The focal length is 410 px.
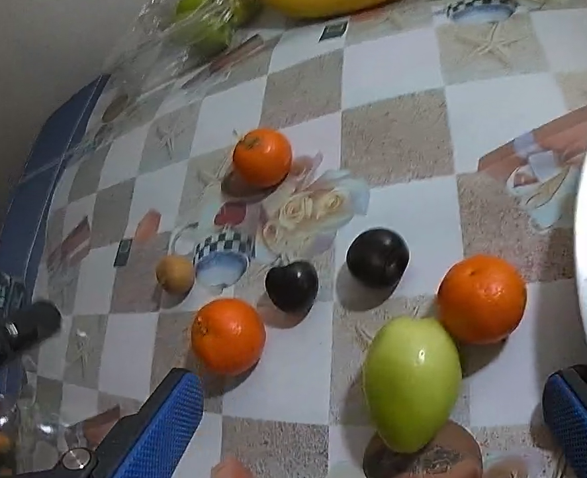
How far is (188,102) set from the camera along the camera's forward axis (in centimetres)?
35.3

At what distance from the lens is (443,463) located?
0.476 ft

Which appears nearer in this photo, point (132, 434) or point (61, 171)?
point (132, 434)

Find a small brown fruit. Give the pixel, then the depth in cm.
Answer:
[173,272], 24.5 cm

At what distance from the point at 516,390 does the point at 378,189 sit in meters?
0.125

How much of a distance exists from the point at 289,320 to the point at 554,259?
0.136 meters

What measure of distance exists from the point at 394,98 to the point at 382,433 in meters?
0.188

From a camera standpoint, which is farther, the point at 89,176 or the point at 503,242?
the point at 89,176

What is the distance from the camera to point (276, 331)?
0.215 metres

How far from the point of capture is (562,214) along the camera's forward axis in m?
0.157

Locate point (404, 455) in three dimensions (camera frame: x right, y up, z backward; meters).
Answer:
(0.045, -0.095, -0.156)

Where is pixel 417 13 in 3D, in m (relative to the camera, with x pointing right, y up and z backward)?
(0.084, 0.167, -0.255)

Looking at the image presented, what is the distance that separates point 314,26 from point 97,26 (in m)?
0.385

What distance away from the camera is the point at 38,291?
0.397 meters

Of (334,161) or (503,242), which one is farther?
(334,161)

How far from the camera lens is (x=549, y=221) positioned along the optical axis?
0.160 m

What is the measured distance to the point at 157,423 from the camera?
86 millimetres

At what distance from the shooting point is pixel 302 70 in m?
0.287
